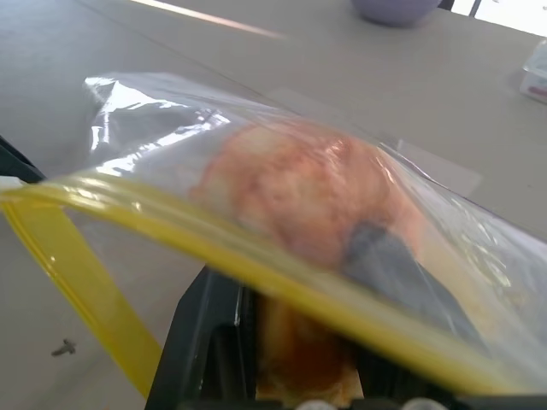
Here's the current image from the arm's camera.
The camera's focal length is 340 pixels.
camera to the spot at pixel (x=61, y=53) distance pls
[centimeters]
Maybe 31.3 cm.
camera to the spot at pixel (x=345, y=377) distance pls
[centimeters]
Maybe 7.3 cm.
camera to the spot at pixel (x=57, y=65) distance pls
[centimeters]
Maybe 29.4 cm.
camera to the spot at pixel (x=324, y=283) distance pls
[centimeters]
Maybe 7.1 cm.
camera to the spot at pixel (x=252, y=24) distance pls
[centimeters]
Maybe 39.7 cm.
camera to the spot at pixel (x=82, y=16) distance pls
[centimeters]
Maybe 38.5 cm.
